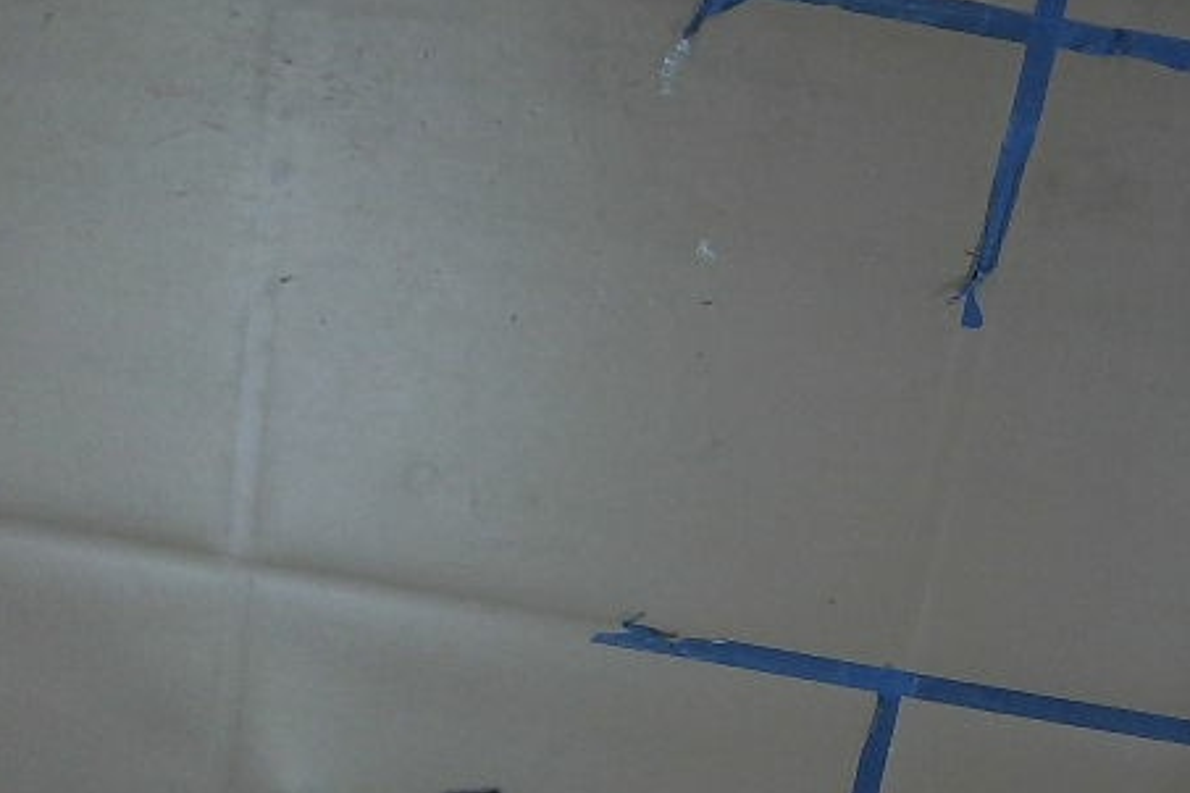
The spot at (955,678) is 0.0 centimeters above the table.
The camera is 42.1 centimeters above the table.
